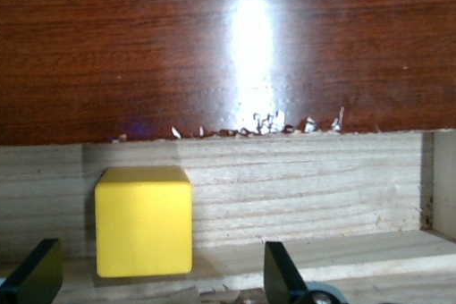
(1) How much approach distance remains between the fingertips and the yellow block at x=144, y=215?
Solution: approx. 0.010 meters
